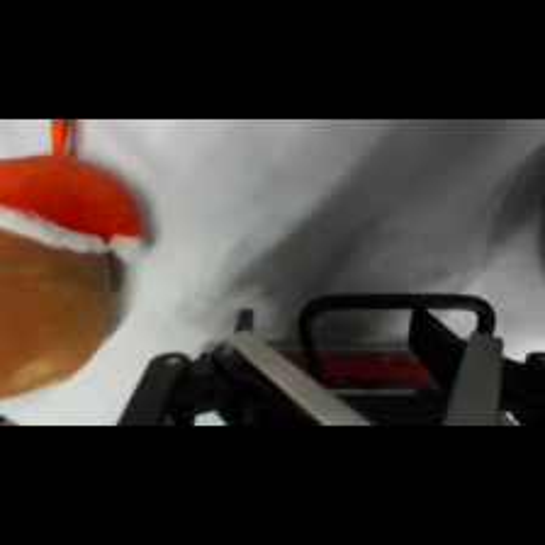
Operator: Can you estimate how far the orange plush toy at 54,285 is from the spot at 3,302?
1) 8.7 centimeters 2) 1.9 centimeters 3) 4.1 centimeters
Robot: 2
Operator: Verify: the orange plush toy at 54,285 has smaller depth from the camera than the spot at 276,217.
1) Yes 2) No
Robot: 1
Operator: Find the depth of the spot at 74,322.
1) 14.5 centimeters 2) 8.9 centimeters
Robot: 1
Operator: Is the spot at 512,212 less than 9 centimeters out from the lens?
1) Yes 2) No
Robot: 2
